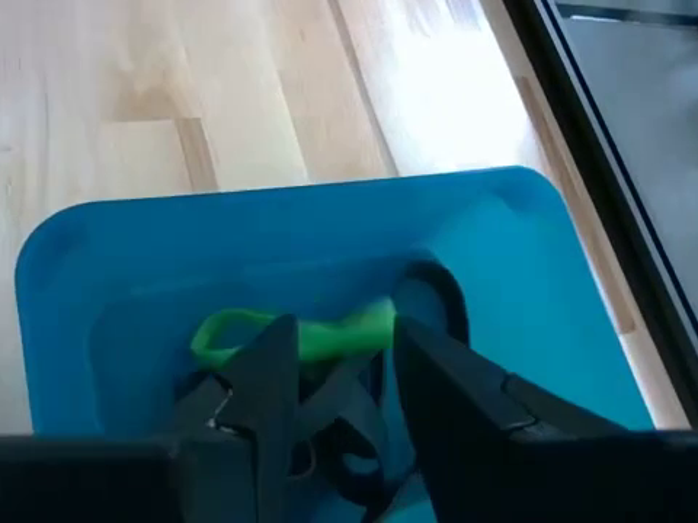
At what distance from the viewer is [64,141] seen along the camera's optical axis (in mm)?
181

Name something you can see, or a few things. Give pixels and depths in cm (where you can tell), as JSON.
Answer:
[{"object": "green band", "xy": [336, 339]}, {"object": "bin", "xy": [140, 249], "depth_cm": 14.1}]

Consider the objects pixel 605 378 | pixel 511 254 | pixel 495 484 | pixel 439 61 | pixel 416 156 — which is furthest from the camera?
pixel 439 61

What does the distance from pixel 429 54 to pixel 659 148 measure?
2.03m

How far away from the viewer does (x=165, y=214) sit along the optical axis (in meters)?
0.13

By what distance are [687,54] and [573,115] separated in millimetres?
2557

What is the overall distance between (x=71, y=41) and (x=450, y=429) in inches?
8.57

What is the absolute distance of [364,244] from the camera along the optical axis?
0.20 m

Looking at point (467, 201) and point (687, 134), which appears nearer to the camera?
point (467, 201)

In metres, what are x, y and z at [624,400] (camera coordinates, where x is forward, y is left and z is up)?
(0.175, -0.097, -0.049)

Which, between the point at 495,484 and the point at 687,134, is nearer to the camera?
the point at 495,484

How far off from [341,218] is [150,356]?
0.286ft

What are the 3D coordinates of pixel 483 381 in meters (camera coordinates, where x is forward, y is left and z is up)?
(0.076, -0.021, -0.019)

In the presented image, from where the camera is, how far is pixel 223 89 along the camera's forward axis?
8.64 inches

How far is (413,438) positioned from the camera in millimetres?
95

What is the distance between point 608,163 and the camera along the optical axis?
29.6 centimetres

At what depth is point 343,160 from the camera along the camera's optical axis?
23.6 cm

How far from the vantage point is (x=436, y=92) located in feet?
0.92
